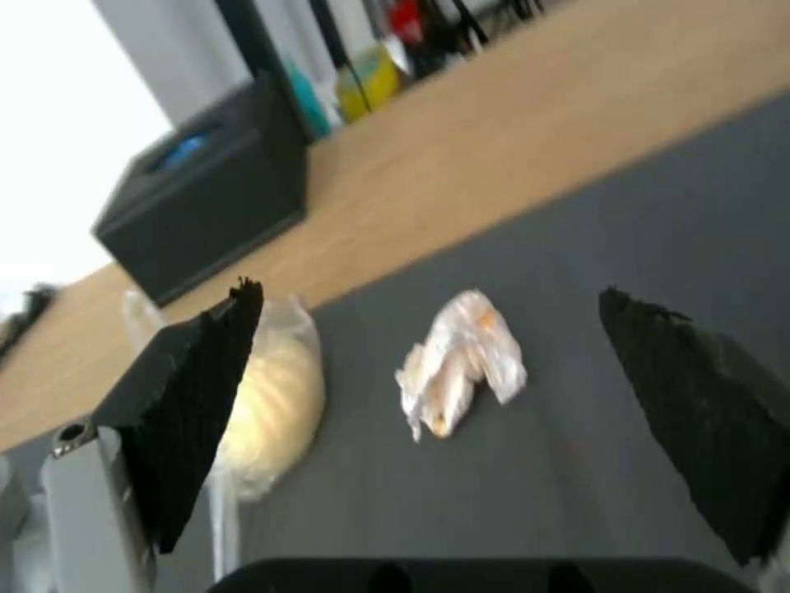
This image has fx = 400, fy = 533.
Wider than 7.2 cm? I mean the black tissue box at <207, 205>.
Yes.
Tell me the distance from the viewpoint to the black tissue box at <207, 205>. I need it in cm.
Somewhere near 41.3 cm.
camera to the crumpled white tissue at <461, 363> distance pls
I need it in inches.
About 9.2 in from the camera.
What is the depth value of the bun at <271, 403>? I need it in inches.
It's roughly 9.9 in from the lens.
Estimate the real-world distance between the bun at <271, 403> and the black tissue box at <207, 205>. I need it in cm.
Estimated: 23.2 cm.
